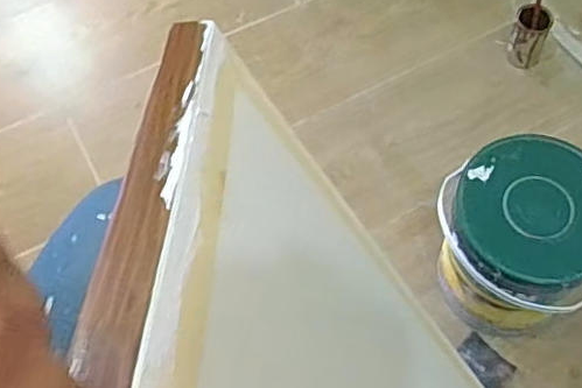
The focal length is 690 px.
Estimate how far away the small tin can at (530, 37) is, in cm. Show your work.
Endpoints: (543, 7), (521, 68)
Physical size ≈ 9.7 cm
Apparent size = √((543 − 521)² + (68 − 7)²) = 65 px
Distance from the camera = focal length × physical size / apparent size = 690 × 9.7 / 65 = 103.0 cm
